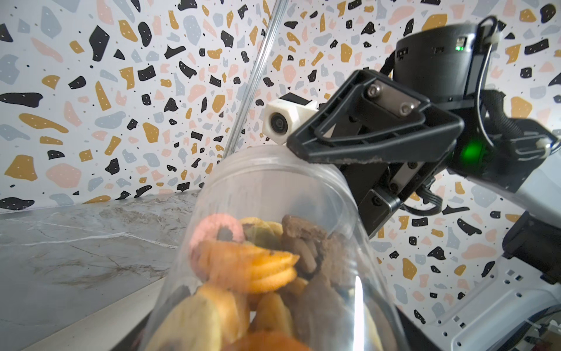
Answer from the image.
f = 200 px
In the wrist cam view, is the jar up or down from where the gripper points, and by how much? Roughly 3.8 cm up.
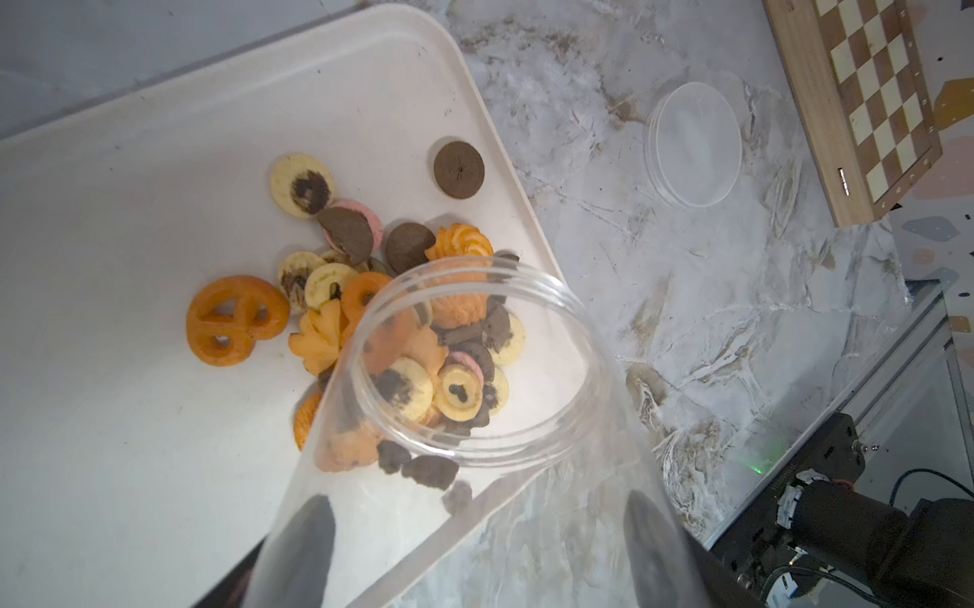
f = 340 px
In the wrist cam view, is the wooden chessboard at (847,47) up or down from where the gripper points, and by how much? Roughly 14.5 cm up.
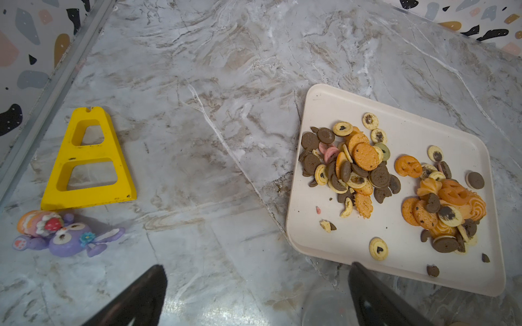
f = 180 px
In the wrist cam view, is the tray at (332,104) up or down from where the gripper points, and by how much? Roughly 3.8 cm up.
